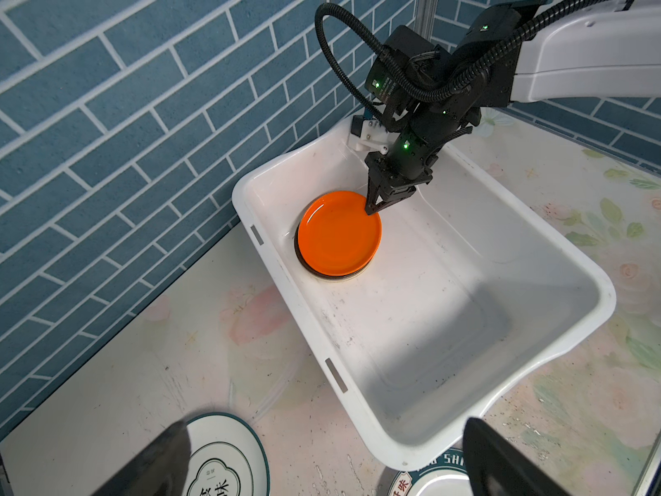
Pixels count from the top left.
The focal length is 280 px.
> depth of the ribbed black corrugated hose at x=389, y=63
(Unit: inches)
12.3 in
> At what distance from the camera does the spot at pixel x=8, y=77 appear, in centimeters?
27.6 cm
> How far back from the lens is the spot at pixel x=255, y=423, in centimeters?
40.4 cm
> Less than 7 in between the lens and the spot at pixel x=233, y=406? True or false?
false
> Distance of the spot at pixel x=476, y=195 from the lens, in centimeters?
41.0 cm
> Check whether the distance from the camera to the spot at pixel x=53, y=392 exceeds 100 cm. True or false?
false
